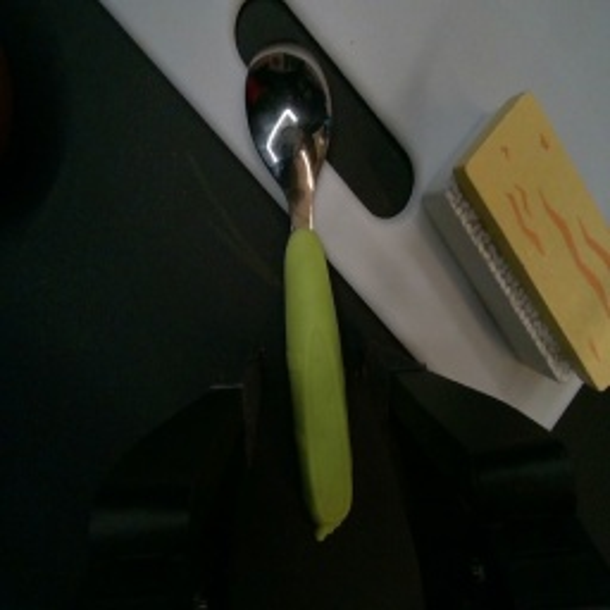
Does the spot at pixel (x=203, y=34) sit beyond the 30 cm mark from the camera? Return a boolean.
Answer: False
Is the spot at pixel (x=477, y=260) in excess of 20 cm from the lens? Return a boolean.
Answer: False
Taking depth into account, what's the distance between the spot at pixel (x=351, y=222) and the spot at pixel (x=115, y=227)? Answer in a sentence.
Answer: The distance separating the spot at pixel (x=351, y=222) and the spot at pixel (x=115, y=227) is roughly 9.0 cm.
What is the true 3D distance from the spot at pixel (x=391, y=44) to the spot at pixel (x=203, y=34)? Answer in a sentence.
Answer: The spot at pixel (x=391, y=44) and the spot at pixel (x=203, y=34) are 7.0 cm apart.
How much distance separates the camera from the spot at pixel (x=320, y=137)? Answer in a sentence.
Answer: From where the picture was taken, the spot at pixel (x=320, y=137) is about 14.0 cm away.
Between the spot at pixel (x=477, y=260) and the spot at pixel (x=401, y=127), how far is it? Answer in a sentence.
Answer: The Euclidean distance from the spot at pixel (x=401, y=127) to the spot at pixel (x=477, y=260) measures 4.8 cm.
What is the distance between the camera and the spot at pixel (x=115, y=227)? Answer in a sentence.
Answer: The z-distance from the camera to the spot at pixel (x=115, y=227) is 14.1 cm.
